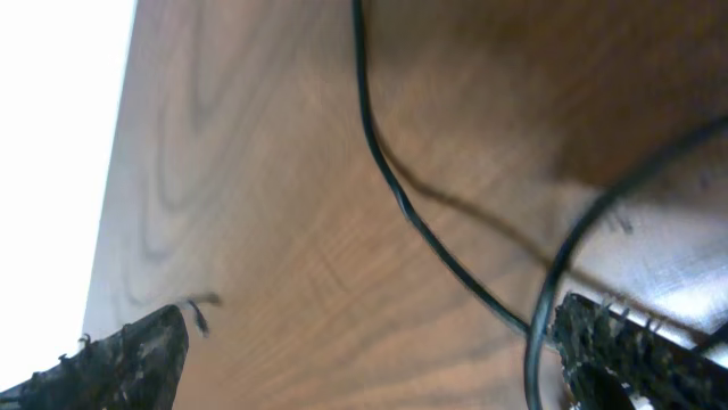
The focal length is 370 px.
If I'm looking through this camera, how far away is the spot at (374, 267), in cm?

19.5 cm

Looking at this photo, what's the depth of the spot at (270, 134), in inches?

8.6 in

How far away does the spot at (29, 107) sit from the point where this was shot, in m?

0.291 m

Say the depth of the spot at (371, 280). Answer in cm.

19.8 cm

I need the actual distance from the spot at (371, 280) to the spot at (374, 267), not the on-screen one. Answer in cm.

0.9 cm

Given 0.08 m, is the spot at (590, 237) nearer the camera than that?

Nope

